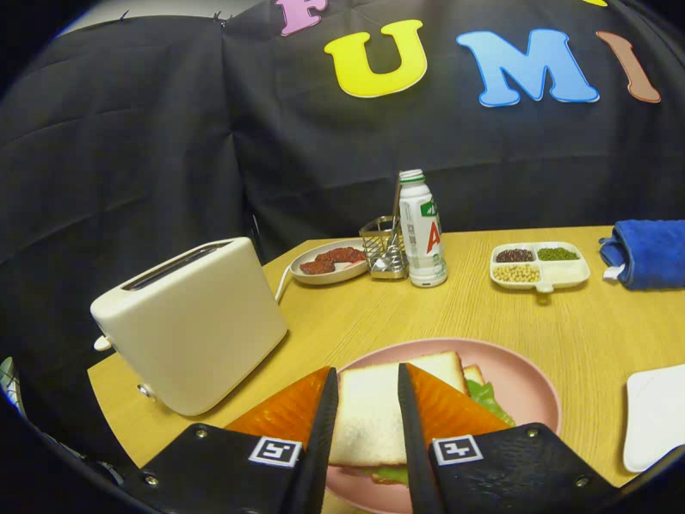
Q: Which has the larger distance to the camera, the spot at <297, 136> or the pink plate at pixel <537, 383>? Return JSON.
A: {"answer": "spot at <297, 136>"}
Q: Which has the larger distance to the camera, the spot at <376, 213> or the spot at <437, 420>? Return JSON.
A: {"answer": "spot at <376, 213>"}
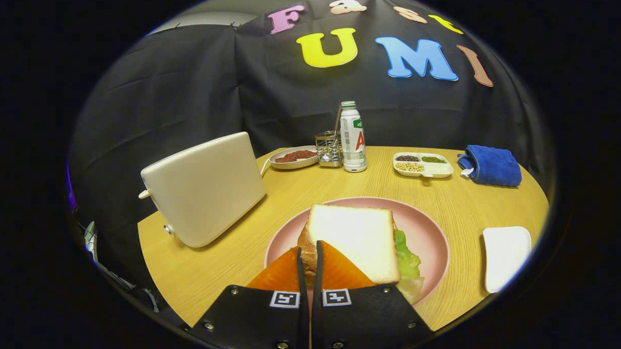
Q: Which has the larger distance to the camera, the bottle at pixel <352, 138> or the metal caddy at pixel <330, 149>? Return JSON.
A: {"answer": "metal caddy"}
Q: Which has the larger distance to the camera, the spot at <207, 256> or the pink plate at pixel <429, 231>? Return JSON.
A: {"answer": "spot at <207, 256>"}
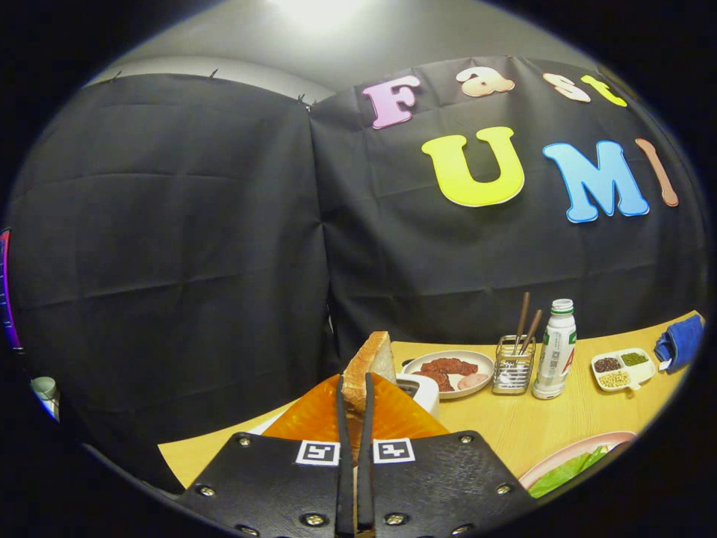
Q: Which has the larger distance to the camera, the bottle at pixel <556, 349> or the orange board at pixel <321, 418>? Return JSON.
A: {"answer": "bottle"}
Q: Which has the larger distance to the camera, the chopstick holder at pixel <513, 366> or the light wooden table at pixel <530, 425>? Return JSON.
A: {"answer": "chopstick holder"}
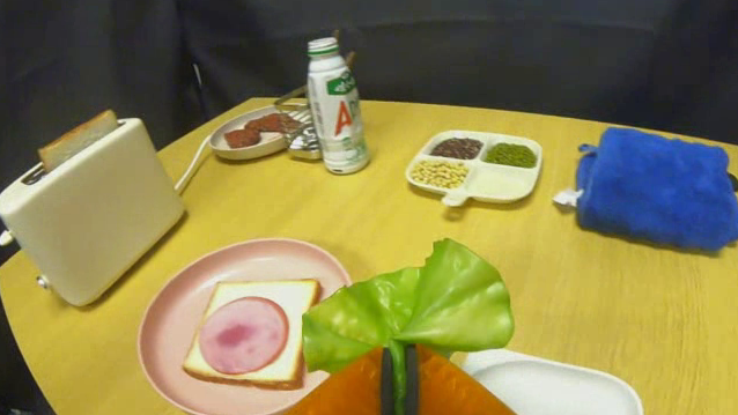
Q: Which has the larger distance to the camera, the white tray at pixel <568, 400> or the folded blue towel at pixel <658, 189>? Return JSON.
A: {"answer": "folded blue towel"}
Q: Which has the larger distance to the camera, the spot at <152, 139> or the cream toaster at pixel <88, 215>? Return JSON.
A: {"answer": "spot at <152, 139>"}
